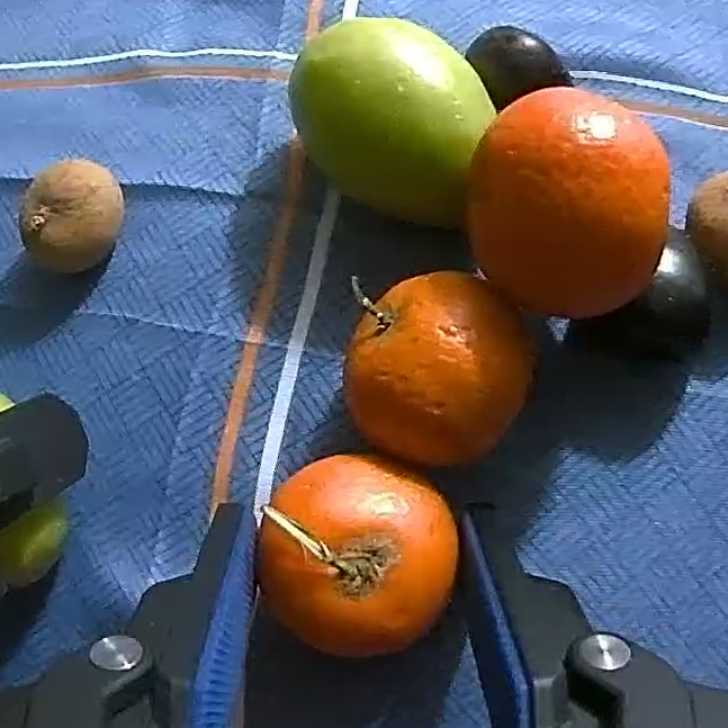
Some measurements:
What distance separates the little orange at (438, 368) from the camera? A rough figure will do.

112 mm

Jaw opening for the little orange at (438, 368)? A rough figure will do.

33 mm

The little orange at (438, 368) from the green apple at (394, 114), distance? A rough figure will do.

51 mm

